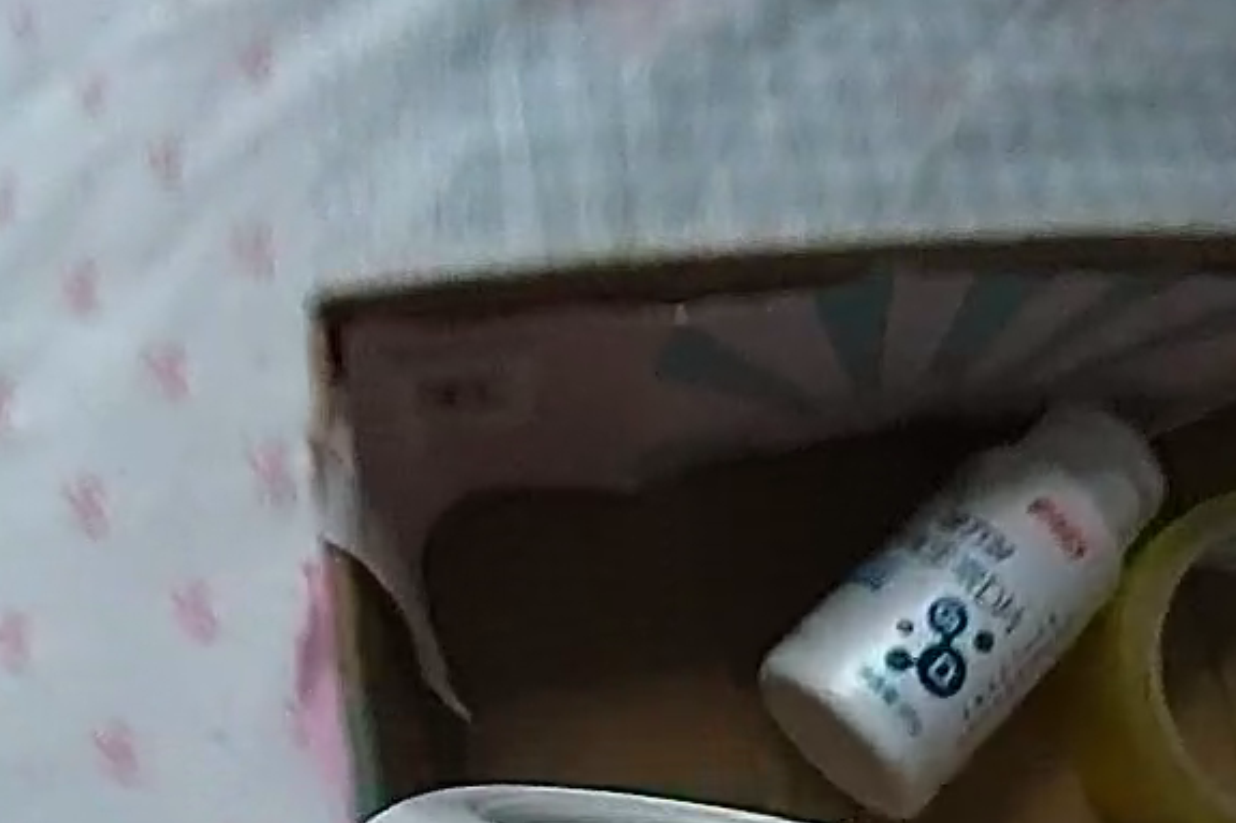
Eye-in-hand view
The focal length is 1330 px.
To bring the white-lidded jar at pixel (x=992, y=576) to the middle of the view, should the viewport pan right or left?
right
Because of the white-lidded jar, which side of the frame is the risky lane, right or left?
right
